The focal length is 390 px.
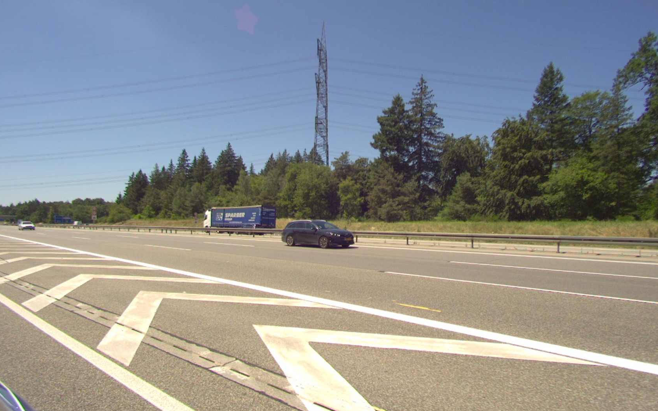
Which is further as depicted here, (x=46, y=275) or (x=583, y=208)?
(x=583, y=208)

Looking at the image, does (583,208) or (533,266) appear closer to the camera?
(533,266)

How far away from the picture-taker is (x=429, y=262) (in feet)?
48.3

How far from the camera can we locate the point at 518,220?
59107mm

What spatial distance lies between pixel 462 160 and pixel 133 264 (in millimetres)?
70137

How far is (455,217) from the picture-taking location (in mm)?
65577

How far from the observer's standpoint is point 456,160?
251 feet

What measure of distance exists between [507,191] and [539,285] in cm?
6006

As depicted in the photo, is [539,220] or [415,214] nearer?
[539,220]

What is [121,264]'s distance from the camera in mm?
15754

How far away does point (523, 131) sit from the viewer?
201ft

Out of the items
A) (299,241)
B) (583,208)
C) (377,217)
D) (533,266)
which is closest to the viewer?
(533,266)

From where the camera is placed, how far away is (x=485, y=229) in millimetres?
49528

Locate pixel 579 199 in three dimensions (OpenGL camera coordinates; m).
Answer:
(33.70, 0.74, -52.33)

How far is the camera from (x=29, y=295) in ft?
28.4

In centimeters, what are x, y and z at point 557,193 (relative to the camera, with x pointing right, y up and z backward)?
(3305, 168, -5637)

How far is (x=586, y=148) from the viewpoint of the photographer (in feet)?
212

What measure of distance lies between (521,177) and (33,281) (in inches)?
2488

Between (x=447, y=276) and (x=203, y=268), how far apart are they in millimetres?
8028

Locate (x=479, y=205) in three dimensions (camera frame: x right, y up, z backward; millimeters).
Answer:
(24857, -4, -64318)

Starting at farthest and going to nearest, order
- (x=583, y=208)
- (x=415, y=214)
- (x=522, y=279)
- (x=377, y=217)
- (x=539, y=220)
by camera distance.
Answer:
(x=377, y=217)
(x=415, y=214)
(x=539, y=220)
(x=583, y=208)
(x=522, y=279)

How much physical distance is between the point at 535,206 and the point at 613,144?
39.4ft

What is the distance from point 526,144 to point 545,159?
350 cm
